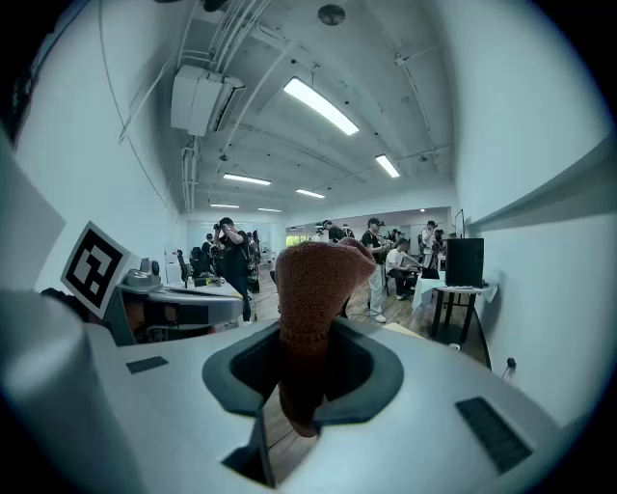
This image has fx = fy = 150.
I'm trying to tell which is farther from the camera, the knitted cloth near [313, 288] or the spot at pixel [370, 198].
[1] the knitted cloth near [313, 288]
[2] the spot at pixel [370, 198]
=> [2] the spot at pixel [370, 198]
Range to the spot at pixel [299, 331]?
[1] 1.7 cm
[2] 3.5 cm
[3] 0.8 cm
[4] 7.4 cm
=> [4] 7.4 cm
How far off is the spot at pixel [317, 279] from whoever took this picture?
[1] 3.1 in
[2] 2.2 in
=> [1] 3.1 in
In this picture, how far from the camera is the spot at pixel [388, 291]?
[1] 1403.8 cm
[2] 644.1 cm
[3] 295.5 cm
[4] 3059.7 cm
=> [3] 295.5 cm
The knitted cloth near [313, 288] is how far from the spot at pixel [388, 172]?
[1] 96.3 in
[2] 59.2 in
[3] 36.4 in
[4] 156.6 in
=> [4] 156.6 in
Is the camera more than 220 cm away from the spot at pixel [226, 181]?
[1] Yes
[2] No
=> [1] Yes
